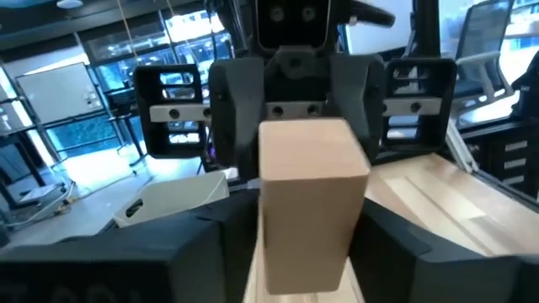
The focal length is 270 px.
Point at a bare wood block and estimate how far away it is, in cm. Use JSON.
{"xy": [315, 167], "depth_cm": 7.6}
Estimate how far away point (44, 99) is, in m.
3.85
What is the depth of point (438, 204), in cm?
43.7
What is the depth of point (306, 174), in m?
0.07
